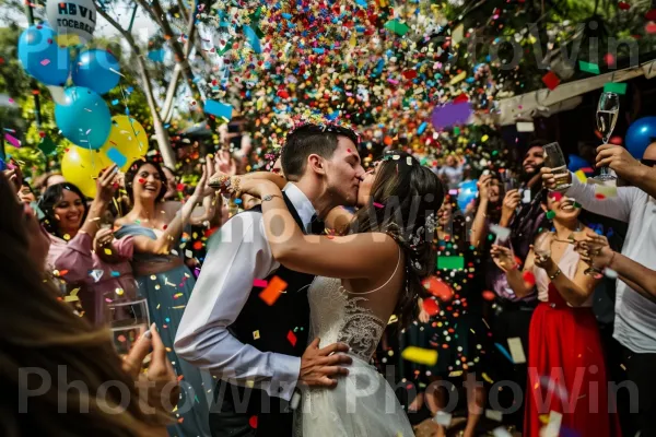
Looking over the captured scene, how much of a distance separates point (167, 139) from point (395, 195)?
283 inches

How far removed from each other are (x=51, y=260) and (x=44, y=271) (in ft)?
9.18

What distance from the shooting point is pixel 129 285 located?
387cm

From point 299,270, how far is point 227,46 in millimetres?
3478

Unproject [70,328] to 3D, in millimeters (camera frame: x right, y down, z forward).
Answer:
(-407, 174, 989)

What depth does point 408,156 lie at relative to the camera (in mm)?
2383

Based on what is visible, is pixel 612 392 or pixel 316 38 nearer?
pixel 612 392

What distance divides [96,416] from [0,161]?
2707 millimetres

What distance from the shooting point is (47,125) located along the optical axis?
10.0 meters

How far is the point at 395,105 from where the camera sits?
595 centimetres

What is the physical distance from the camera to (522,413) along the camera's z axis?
15.8ft

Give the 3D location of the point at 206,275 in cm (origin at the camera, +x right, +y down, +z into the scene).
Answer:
(-38, 18, 194)

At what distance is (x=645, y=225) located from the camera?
3102mm

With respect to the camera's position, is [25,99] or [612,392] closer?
[612,392]

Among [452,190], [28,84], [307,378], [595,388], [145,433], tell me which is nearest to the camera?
[145,433]

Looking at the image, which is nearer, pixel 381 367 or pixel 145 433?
pixel 145 433

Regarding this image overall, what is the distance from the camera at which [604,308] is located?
3.98 metres

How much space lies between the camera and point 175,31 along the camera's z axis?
27.6 ft

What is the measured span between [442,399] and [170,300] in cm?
233

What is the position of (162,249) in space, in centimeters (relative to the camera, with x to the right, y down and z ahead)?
(-108, 20, 407)

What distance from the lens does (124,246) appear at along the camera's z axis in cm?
394

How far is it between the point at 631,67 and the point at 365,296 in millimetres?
3590

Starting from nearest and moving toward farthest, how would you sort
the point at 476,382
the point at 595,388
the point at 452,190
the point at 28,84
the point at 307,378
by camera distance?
the point at 307,378 → the point at 595,388 → the point at 476,382 → the point at 452,190 → the point at 28,84
